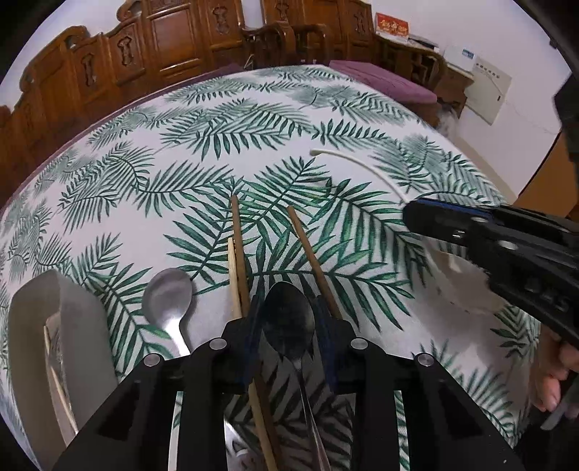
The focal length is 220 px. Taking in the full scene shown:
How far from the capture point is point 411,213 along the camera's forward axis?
11.3 centimetres

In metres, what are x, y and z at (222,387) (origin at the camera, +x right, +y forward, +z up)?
(-0.023, 0.063, -0.048)

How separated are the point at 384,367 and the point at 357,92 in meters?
0.45

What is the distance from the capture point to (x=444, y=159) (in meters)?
0.24

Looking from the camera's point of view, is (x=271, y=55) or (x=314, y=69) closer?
(x=314, y=69)

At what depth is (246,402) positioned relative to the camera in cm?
10.7

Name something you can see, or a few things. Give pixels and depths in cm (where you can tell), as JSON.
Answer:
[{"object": "dark metal spoon", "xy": [288, 321], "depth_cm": 11.0}, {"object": "grey utensil holder", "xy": [54, 344]}, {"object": "white spoon", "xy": [366, 165], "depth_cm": 21.3}]

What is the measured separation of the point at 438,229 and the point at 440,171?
0.19 m

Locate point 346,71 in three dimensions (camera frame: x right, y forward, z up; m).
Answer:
(0.233, 0.678, 0.709)

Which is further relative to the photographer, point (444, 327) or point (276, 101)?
point (276, 101)

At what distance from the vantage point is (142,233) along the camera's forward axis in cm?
16.8

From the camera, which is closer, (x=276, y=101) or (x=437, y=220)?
(x=437, y=220)

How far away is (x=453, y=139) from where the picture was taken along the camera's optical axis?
113.4 cm

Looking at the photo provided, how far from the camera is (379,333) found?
12.9 centimetres

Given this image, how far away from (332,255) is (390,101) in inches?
14.46

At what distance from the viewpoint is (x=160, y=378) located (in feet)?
0.19

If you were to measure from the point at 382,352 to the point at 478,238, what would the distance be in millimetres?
66

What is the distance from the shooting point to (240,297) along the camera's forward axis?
5.58 inches
